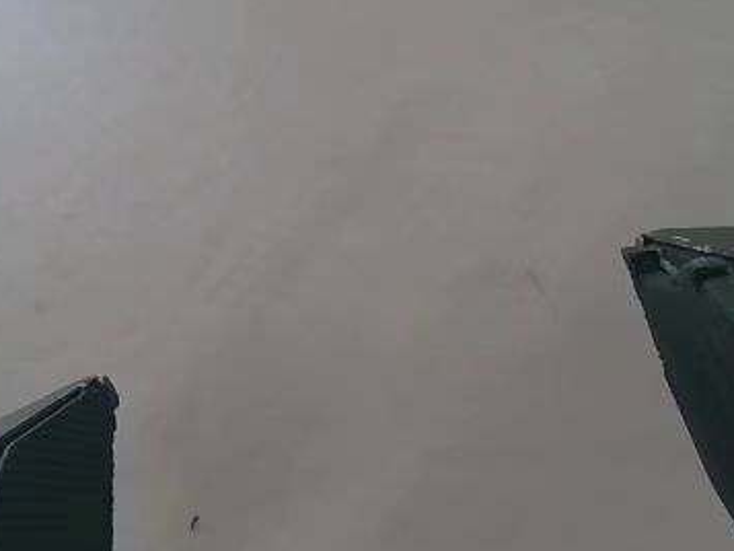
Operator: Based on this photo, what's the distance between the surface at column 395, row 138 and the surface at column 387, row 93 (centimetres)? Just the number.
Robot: 1.1
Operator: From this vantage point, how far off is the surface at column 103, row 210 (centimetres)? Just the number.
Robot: 16.3
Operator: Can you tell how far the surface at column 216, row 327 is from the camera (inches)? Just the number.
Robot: 5.9
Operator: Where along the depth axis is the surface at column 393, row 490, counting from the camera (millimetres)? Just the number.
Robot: 129
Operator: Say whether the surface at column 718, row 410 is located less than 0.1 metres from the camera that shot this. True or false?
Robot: true
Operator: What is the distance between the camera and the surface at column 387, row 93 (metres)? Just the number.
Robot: 0.167
